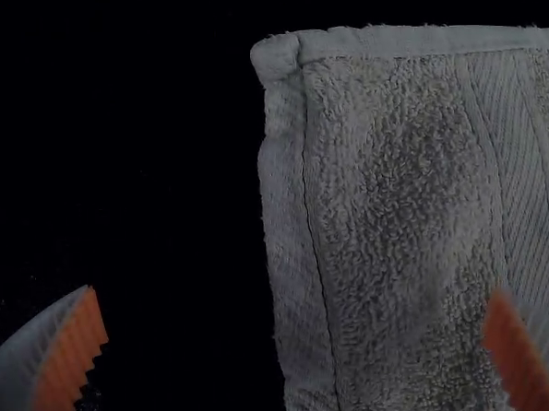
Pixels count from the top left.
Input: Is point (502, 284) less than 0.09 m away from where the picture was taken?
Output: no
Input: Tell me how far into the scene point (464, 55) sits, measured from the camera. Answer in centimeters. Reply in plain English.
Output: From where the picture was taken, point (464, 55) is about 13.5 cm away.
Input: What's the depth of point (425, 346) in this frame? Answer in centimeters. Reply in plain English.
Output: In this image, the depth of point (425, 346) is roughly 12.1 cm.
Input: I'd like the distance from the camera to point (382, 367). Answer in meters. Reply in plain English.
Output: Measured from the camera, point (382, 367) is 0.119 m away.
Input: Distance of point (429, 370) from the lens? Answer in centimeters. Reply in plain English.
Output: The estimated depth of point (429, 370) from the camera is 12.0 cm.
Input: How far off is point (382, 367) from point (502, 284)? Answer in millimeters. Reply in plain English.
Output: The estimated distance from point (382, 367) to point (502, 284) is 40 mm.
